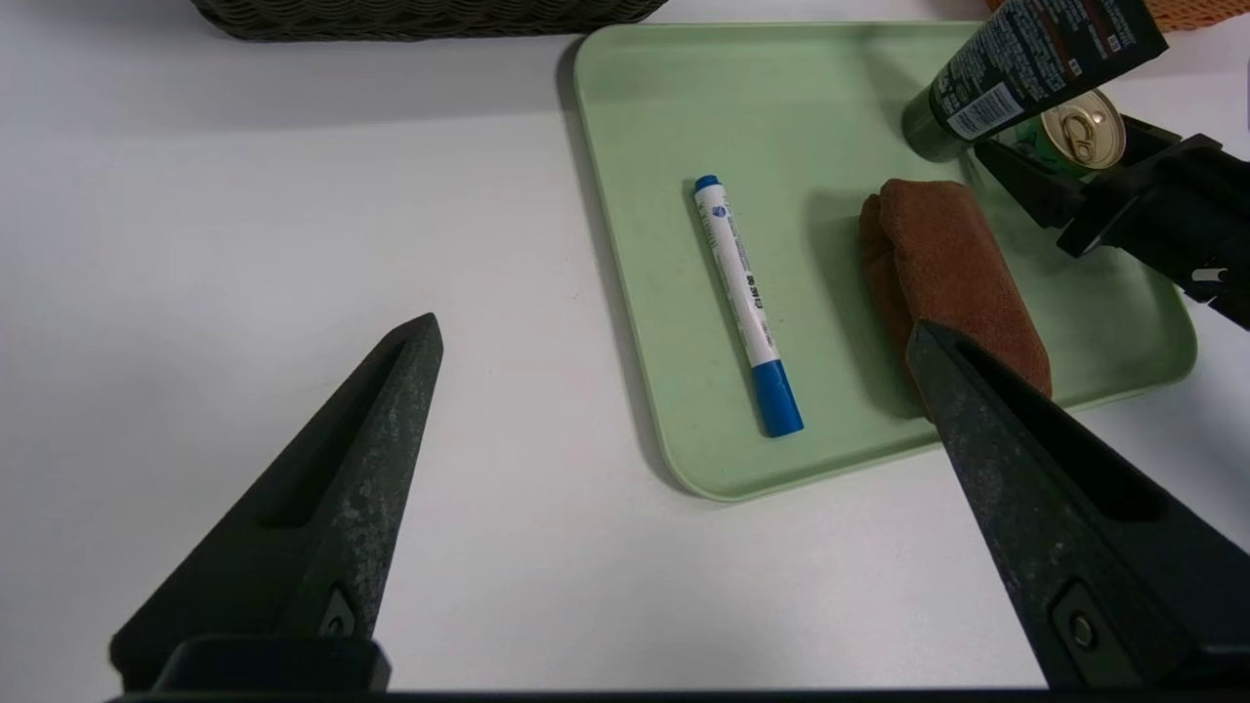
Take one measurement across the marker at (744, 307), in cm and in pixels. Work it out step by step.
Real span ≈ 14.2 cm
Opposite edges: (701, 178), (786, 433)
Apparent span = √((786 - 701)² + (433 - 178)²) = 269 px
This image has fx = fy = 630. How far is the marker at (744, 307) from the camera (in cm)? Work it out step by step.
Distance from the camera = focal length · real span / apparent span = 630 · 14.2 / 269 = 33.3 cm
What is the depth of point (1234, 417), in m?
0.419
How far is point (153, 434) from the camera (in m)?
0.259
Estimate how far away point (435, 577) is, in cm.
27.3
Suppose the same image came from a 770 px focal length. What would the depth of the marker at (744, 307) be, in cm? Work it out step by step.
Distance from the camera = focal length · real span / apparent span = 770 · 14.2 / 269 = 40.6 cm
